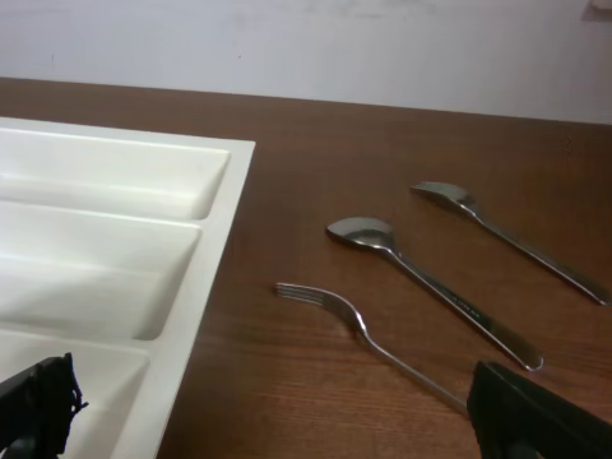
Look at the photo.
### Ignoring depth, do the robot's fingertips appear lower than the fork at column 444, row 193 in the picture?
Yes.

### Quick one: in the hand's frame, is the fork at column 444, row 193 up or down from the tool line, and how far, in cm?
Go 6.5 centimeters down.

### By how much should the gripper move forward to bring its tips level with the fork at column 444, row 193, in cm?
Still 31.0 centimeters.

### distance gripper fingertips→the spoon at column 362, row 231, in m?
Looks like 0.274 meters.

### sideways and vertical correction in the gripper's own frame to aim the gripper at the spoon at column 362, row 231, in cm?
It's 7.8 centimeters right and 7.9 centimeters down.

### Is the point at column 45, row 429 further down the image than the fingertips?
Yes.

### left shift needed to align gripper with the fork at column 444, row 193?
no

